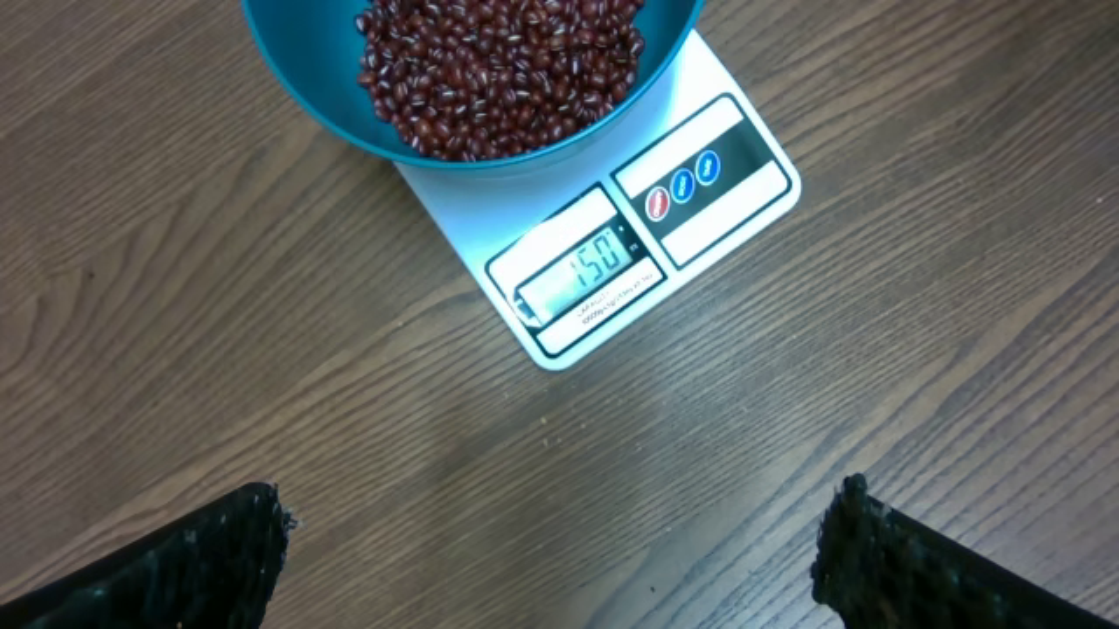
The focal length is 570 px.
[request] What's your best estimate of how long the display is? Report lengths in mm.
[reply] I'd say 52 mm.
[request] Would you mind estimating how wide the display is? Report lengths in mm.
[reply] About 20 mm across.
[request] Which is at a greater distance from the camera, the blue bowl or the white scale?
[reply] The white scale lies farther out.
